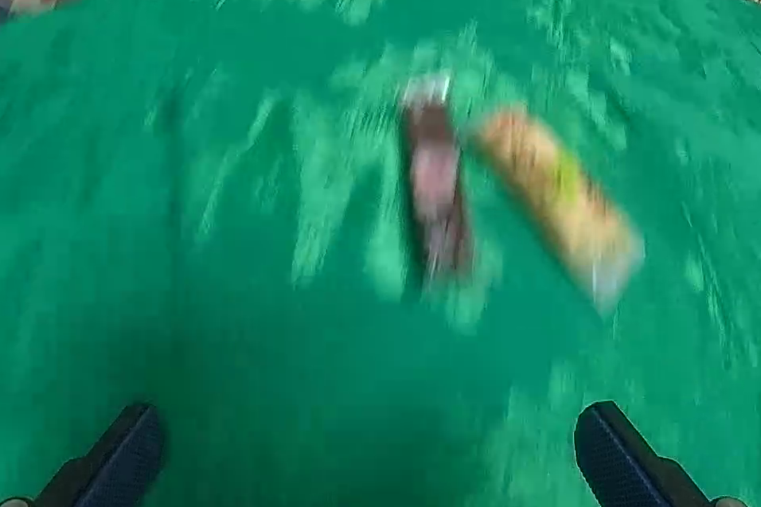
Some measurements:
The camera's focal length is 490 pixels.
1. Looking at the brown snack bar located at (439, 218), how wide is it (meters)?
0.022 meters
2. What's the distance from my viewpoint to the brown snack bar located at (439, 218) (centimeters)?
19.0 centimeters
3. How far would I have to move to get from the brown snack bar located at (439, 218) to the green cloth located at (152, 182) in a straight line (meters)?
0.131 meters
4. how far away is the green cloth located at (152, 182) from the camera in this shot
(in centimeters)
21.0 centimeters
